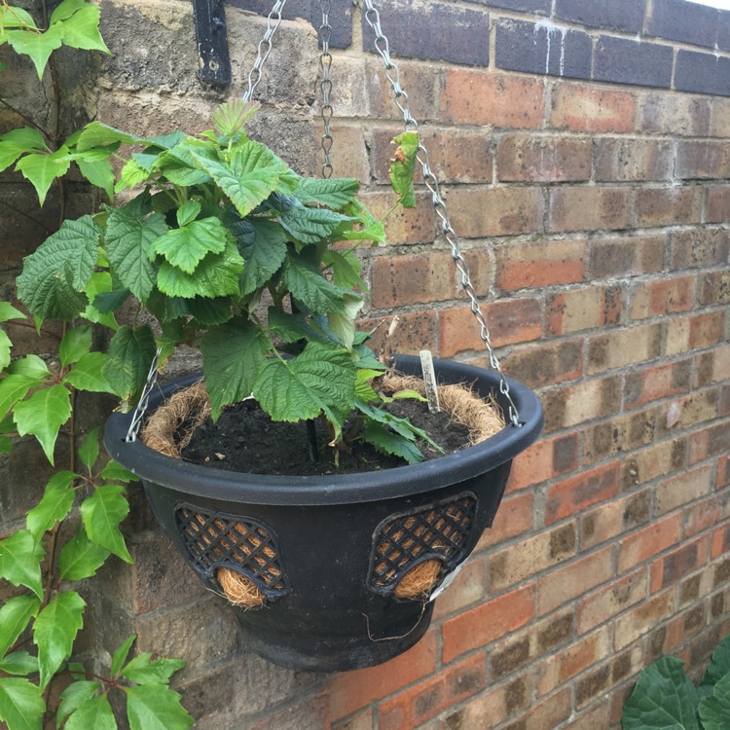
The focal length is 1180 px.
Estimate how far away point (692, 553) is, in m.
2.146
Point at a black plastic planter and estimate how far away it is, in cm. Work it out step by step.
Pixel: (334, 531)
Edges: (182, 551), (497, 504)
Size in pixels = √((497 − 182)² + (551 − 504)²) = 318 px
True size ≈ 29.1 cm
Depth = focal length × true size ÷ size in pixels = 1180 × 29.1 ÷ 318 = 108.0 cm
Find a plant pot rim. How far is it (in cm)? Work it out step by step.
Pixel: (334, 484)
Edges: (112, 456), (536, 437)
Size in pixels = √((536 − 112)² + (456 − 437)²) = 424 px
True size ≈ 37.3 cm
Depth = focal length × true size ÷ size in pixels = 1180 × 37.3 ÷ 424 = 103.8 cm
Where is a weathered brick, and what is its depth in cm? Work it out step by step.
Pixel: (492, 99)
Edges: (442, 93), (543, 105)
Size in pixels = √((543 − 442)² + (105 − 93)²) = 102 px
True size ≈ 13.6 cm
Depth = focal length × true size ÷ size in pixels = 1180 × 13.6 ÷ 102 = 157.3 cm
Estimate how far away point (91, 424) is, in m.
1.299
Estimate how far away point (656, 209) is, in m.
1.883
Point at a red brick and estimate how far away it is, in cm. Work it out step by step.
Pixel: (381, 678)
Edges: (330, 705), (435, 650)
Size in pixels = √((435 − 330)² + (705 − 650)²) = 119 px
True size ≈ 15.7 cm
Depth = focal length × true size ÷ size in pixels = 1180 × 15.7 ÷ 119 = 155.7 cm
